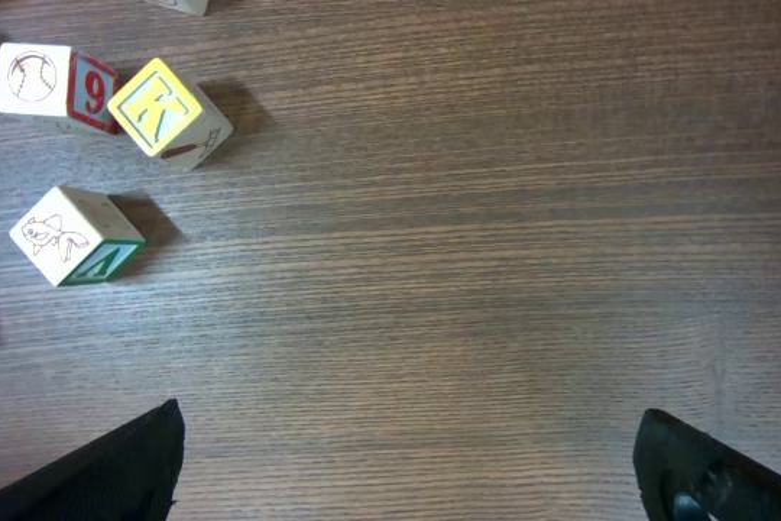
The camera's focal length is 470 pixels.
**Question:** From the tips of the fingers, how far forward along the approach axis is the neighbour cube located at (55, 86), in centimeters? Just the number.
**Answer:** 12.9

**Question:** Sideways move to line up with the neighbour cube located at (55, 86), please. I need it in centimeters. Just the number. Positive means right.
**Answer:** -14.6

